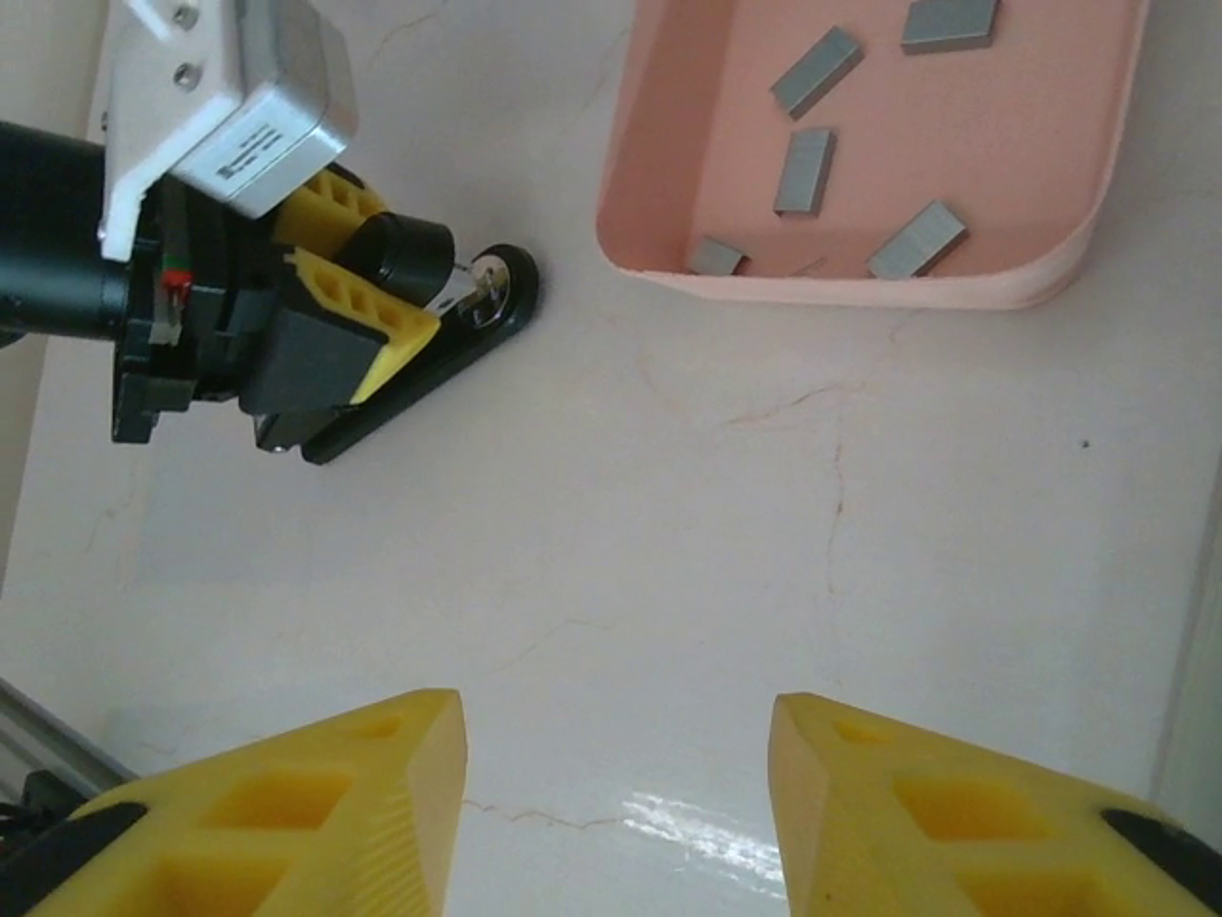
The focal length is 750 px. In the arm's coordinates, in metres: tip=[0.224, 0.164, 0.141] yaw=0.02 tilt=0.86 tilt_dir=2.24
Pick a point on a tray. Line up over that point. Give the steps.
Tray: pixel (860, 291)
Spot straight below the gripper: (894, 659)
Error right in the picture ≈ 0.005 m (measured parallel to the ground, though from here the point appears left of the landing spot)
Error up in the picture ≈ 0.091 m
Picture right, in the arm's axes = (cos(yaw), sin(yaw)) = (cos(0.02), sin(0.02)) = (1.000, 0.020)
Picture up, in the arm's axes = (-sin(yaw), cos(yaw)) = (-0.020, 1.000)
Move = error right × picture right + error up × picture up = 0.005 × (1.000, 0.020) + 0.091 × (-0.020, 1.000) = (0.003, 0.091) m
Goal = tip + move = (0.224, 0.164) + (0.003, 0.091) = (0.227, 0.255) m
Distance to move = √(0.003² + 0.091²) = 0.091 m
Lined up before the move (within 0.02 m)? 0.091 ≥ 0.02, so no
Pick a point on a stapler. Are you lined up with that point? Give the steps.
Stapler: pixel (459, 337)
Spot straight below the gripper: (894, 659)
Error right in the picture ≈ -0.155 m
Error up in the picture ≈ 0.115 m
Picture right, in the arm's axes = (cos(yaw), sin(yaw)) = (cos(0.02), sin(0.02)) = (1.000, 0.020)
Picture up, in the arm's axes = (-sin(yaw), cos(yaw)) = (-0.020, 1.000)
Move = error right × picture right + error up × picture up = -0.155 × (1.000, 0.020) + 0.115 × (-0.020, 1.000) = (-0.157, 0.112) m
Goal = tip + move = (0.224, 0.164) + (-0.157, 0.112) = (0.067, 0.276) m
Distance to move = √((-0.157)² + 0.112²) = 0.193 m
Lined up (within 0.02 m)? 0.193 ≥ 0.02, so no
